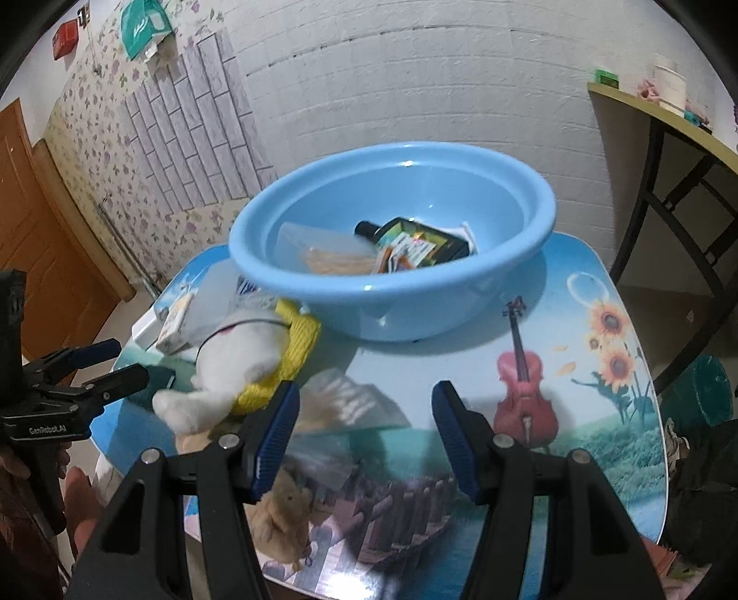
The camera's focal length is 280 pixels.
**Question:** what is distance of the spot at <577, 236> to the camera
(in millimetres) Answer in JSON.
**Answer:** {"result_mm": 658}

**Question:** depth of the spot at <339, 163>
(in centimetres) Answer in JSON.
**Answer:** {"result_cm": 28.6}

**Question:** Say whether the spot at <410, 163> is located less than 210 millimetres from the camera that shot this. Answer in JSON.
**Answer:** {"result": false}

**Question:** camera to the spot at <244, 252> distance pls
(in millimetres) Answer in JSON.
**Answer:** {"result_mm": 164}

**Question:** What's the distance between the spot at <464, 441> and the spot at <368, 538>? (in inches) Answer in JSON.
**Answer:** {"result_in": 4.1}

